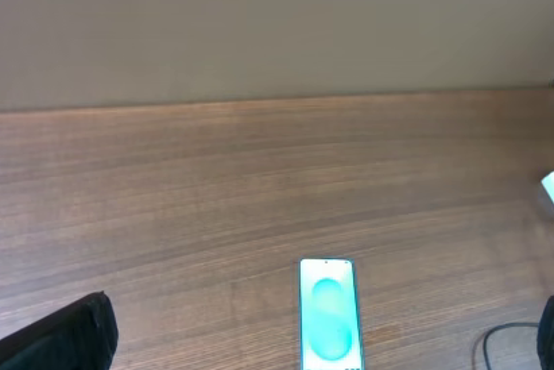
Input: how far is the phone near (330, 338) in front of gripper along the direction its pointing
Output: That'd be 28.6 cm.
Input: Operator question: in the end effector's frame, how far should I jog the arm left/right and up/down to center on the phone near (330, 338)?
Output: It's 0.3 cm to the left and 32.6 cm down in the gripper's frame.
